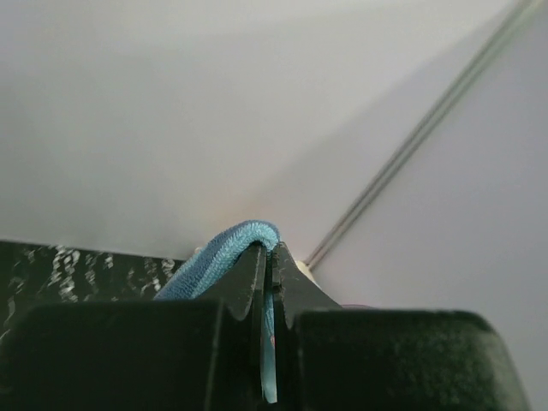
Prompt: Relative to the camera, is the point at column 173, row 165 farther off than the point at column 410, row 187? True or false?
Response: False.

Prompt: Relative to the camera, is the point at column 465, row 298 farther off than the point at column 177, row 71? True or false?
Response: True.

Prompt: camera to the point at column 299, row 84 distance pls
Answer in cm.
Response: 64 cm.

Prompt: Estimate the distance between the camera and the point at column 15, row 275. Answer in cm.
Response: 57 cm.

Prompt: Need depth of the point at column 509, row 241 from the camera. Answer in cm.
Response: 65 cm.

